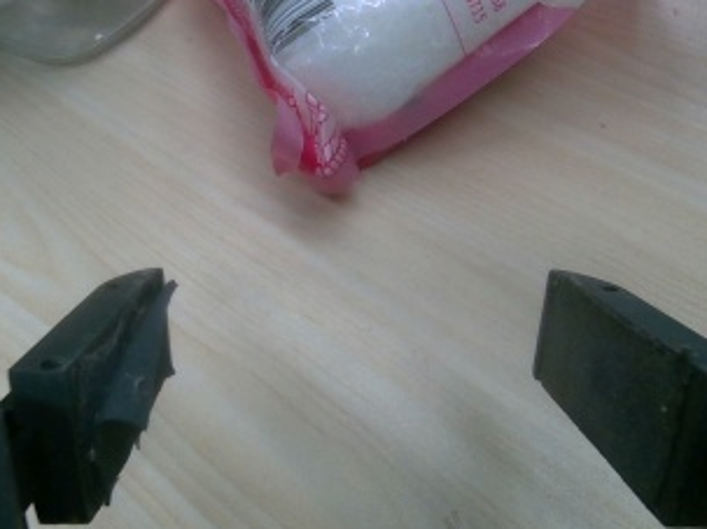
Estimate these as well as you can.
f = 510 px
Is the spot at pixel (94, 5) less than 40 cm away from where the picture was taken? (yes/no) Yes.
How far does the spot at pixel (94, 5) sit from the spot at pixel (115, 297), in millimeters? 199 mm.
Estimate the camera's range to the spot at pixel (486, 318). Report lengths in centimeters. 14.0 cm.
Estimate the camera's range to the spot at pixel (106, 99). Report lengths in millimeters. 182 mm.
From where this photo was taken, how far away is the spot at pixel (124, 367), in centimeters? 6.7 cm.
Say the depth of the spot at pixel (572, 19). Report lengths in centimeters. 20.6 cm.
